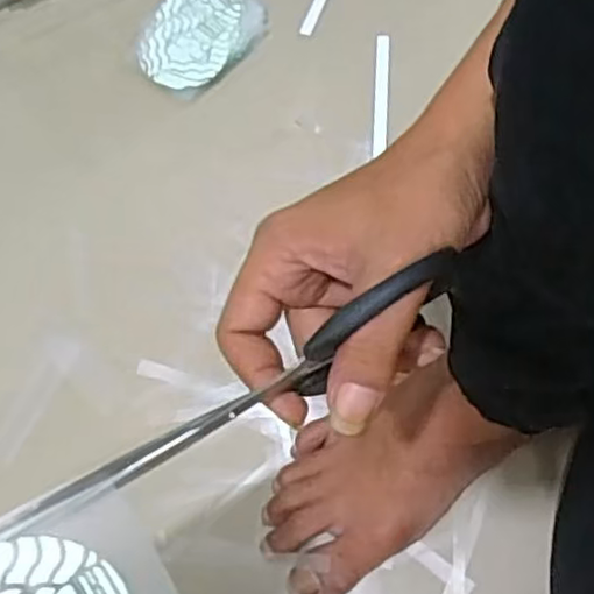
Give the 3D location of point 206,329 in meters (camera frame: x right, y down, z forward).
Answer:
(-0.061, 0.022, 0.580)

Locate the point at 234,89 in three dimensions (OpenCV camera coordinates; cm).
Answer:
(-4.7, -17.0, 65.0)

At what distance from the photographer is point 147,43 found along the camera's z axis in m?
0.664

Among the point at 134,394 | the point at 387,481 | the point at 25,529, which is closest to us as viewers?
the point at 25,529

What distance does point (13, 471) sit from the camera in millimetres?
556

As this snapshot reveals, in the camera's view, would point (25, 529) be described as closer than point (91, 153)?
Yes

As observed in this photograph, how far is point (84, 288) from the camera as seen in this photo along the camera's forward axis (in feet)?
2.016

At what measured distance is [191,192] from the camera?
625 millimetres

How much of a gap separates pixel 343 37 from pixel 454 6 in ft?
0.341

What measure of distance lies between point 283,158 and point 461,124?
31.7 centimetres

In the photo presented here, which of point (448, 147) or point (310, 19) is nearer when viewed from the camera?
point (448, 147)

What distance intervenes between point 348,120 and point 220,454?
0.281 metres

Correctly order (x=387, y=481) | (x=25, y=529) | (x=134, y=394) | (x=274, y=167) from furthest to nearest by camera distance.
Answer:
(x=274, y=167) > (x=134, y=394) > (x=387, y=481) > (x=25, y=529)

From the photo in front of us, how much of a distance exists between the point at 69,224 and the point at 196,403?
186 mm

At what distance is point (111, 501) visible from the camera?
53.3 centimetres

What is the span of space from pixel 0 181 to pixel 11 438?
8.36 inches

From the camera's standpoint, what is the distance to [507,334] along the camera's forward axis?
39.5 cm

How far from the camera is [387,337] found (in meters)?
0.294

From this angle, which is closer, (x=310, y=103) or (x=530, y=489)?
(x=530, y=489)

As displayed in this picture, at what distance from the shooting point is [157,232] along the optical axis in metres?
0.619

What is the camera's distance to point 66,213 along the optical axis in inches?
25.29

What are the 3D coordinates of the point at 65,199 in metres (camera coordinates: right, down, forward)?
(-0.174, -0.077, 0.646)

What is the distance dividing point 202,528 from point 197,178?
0.856 ft
